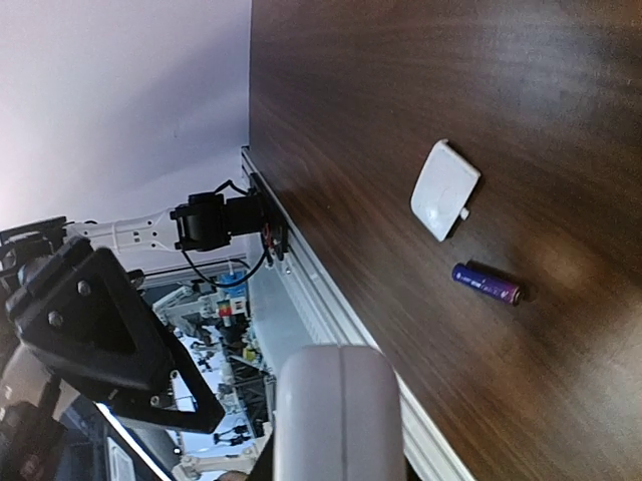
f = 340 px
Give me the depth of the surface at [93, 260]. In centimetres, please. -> 13.5
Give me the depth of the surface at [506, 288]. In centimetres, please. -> 14.4
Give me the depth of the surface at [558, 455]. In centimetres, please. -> 12.0
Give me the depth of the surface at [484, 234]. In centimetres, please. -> 16.1
